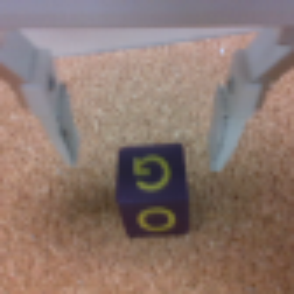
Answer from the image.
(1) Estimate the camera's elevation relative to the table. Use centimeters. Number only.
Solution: 18.0
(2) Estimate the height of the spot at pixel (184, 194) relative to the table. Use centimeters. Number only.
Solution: 3.4
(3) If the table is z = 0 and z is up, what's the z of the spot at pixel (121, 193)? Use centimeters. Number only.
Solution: 3.5
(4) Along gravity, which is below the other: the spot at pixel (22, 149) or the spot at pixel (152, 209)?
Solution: spot at pixel (22, 149)
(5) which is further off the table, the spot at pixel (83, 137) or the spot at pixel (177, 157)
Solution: spot at pixel (177, 157)
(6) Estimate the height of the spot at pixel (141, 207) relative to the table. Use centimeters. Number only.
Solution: 2.9
